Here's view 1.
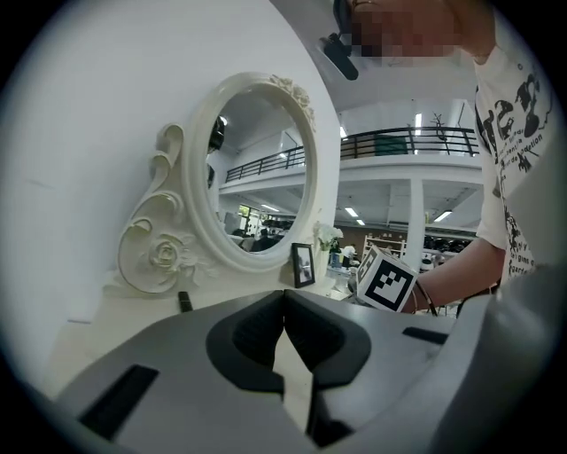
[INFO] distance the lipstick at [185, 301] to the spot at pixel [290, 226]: 0.445 m
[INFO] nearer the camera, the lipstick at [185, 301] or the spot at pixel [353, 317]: the spot at pixel [353, 317]
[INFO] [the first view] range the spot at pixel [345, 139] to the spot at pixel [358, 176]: 1.297 m
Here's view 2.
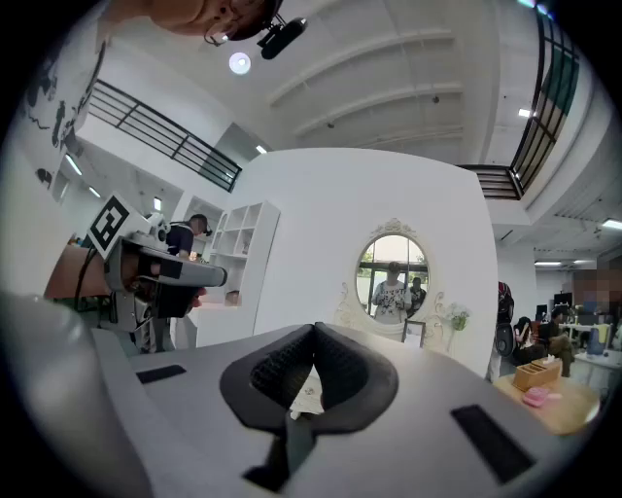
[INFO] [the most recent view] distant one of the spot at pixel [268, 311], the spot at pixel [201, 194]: the spot at pixel [201, 194]
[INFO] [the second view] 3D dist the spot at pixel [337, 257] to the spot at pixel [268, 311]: 0.884 m
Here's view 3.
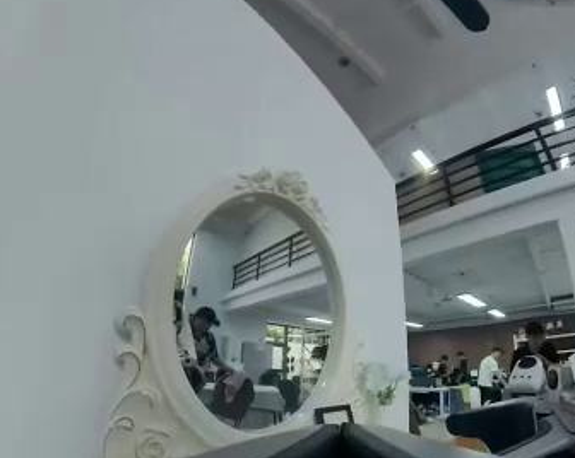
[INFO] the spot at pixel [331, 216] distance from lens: 0.874 m
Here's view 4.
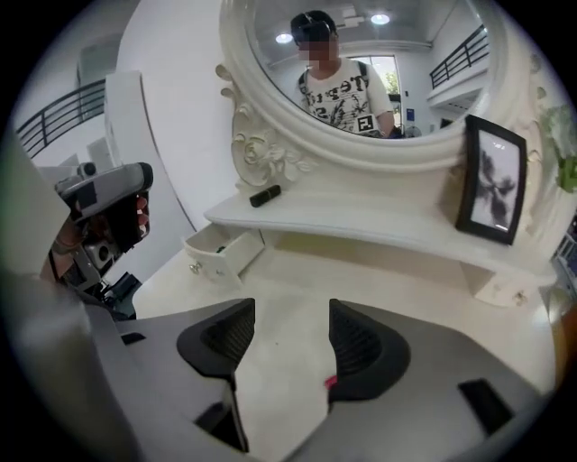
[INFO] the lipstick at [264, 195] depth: 0.263 m
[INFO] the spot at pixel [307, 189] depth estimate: 0.276 m
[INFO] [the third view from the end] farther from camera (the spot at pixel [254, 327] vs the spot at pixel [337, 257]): the spot at pixel [254, 327]
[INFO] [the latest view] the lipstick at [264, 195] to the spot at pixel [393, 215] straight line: 0.225 m
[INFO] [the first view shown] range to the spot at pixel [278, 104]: 0.416 m
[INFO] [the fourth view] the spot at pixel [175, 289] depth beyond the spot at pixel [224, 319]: 0.178 m
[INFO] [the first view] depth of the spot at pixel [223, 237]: 0.279 m
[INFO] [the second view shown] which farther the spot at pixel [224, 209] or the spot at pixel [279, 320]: the spot at pixel [224, 209]
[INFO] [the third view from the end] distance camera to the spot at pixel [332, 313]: 1.039 m
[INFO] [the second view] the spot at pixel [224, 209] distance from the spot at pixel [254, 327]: 2.703 m
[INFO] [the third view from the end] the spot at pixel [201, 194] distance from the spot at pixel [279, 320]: 3.041 m
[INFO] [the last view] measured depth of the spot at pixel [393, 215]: 0.163 m
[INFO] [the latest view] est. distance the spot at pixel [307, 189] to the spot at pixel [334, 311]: 0.241 m
